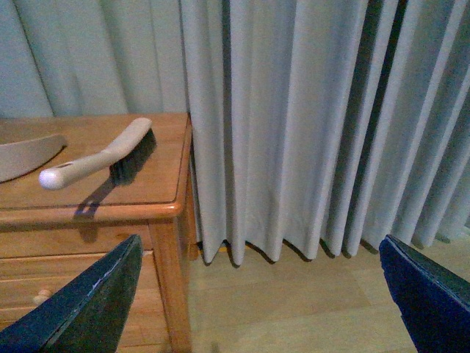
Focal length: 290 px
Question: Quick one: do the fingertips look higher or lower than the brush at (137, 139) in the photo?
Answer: lower

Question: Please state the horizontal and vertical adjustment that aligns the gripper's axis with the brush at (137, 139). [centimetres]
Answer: 16.6 to the left; 10.9 down

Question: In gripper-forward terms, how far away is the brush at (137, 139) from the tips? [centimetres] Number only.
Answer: 36.2

